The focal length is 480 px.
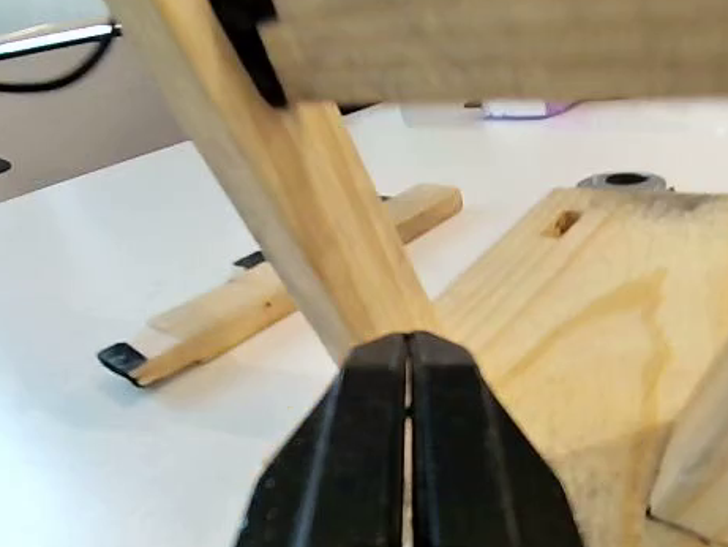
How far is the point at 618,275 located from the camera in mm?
188

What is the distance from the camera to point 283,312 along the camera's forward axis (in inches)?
10.79

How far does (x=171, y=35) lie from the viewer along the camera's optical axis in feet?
0.34

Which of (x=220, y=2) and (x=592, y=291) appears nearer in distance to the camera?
(x=220, y=2)

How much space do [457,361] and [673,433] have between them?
68 mm

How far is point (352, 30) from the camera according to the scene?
99mm

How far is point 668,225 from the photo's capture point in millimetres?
211

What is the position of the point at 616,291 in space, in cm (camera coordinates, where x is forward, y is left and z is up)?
(18.0, -9.7, -0.7)

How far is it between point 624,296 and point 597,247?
3.9cm

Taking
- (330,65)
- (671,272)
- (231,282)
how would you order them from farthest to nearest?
(231,282), (671,272), (330,65)

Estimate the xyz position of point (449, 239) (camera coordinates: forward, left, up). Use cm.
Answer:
(31.0, -5.5, 2.2)

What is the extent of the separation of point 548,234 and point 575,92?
0.519 ft

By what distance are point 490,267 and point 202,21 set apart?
0.483 feet

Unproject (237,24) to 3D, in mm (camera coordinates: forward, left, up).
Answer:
(107, 26, 51)

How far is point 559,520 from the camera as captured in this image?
0.06 metres

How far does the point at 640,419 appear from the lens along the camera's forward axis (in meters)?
0.12

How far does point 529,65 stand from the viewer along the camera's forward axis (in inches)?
3.31

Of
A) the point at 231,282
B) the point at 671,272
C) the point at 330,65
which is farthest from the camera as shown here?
the point at 231,282

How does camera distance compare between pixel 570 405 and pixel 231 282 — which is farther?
pixel 231 282

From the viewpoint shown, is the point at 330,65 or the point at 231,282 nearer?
the point at 330,65

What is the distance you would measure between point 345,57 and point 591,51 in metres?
0.05

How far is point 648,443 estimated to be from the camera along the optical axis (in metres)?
0.12

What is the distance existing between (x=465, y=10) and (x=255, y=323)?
0.21 meters
